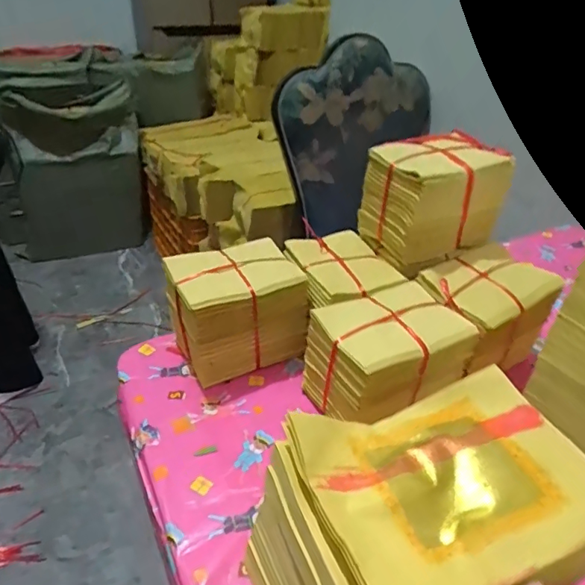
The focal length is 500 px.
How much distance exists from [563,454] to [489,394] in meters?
0.076

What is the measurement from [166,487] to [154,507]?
2.2 cm

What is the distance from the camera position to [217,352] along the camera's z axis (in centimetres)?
64.6

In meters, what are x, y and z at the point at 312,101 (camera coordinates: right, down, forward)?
(0.049, -0.473, 1.247)

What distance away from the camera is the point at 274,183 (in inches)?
58.56

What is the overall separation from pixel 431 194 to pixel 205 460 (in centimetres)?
42.0

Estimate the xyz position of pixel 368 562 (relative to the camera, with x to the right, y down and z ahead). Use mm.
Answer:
(48, 171, 318)

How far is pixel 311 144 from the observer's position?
4.248 ft

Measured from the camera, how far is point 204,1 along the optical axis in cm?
214.2

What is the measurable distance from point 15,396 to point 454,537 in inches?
62.80

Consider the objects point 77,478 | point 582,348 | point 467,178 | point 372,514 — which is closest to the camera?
point 372,514

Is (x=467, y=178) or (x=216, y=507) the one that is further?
(x=467, y=178)

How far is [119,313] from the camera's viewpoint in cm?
196.0

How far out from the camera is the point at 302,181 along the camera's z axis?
4.448 feet

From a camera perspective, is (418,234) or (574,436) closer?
(574,436)

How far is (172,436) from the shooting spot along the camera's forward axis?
0.600 meters

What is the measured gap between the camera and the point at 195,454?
58.1 cm

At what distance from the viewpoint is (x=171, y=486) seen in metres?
0.547

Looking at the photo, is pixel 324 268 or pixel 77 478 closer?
pixel 324 268

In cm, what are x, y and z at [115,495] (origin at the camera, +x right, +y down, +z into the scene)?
(-46.8, 53.8, 132.9)

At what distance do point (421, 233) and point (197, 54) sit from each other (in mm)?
1682

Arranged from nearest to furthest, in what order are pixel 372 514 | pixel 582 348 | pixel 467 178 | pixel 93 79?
pixel 372 514 → pixel 582 348 → pixel 467 178 → pixel 93 79

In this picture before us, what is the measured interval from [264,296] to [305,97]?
775mm
